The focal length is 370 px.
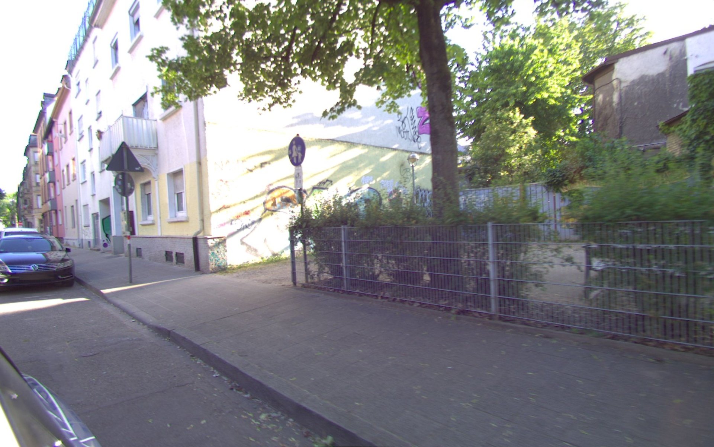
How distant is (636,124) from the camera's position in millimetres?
16253

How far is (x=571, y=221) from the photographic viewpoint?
3.80 m

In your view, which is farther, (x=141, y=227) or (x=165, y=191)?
(x=141, y=227)

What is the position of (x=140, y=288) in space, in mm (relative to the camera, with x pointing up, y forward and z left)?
(-1465, 8514, 4854)

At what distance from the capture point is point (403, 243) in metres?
5.30

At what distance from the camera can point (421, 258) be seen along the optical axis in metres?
5.05

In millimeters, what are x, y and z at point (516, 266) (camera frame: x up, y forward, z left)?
(-524, 4497, -2005)

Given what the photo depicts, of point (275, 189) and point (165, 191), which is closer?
point (275, 189)

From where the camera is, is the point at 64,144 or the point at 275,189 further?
the point at 64,144

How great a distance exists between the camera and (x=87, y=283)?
978 cm

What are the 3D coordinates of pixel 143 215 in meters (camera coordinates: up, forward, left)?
(0.26, 14.97, 8.39)

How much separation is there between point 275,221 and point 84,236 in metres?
20.4

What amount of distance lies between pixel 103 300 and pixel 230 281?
266cm

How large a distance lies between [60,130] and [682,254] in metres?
40.4

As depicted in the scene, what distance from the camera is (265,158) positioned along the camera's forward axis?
36.4 ft

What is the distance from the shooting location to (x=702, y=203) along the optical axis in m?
3.09

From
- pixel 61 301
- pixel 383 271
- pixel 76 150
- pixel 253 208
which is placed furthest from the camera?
pixel 76 150

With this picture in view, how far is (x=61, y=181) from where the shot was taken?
32932 millimetres

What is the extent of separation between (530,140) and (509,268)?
15.9m

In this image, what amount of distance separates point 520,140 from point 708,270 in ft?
58.7

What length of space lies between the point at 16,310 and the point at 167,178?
6132 mm

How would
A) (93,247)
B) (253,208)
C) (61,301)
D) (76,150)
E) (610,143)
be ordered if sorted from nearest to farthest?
(61,301), (253,208), (610,143), (93,247), (76,150)

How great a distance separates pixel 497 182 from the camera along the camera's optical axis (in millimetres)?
5428
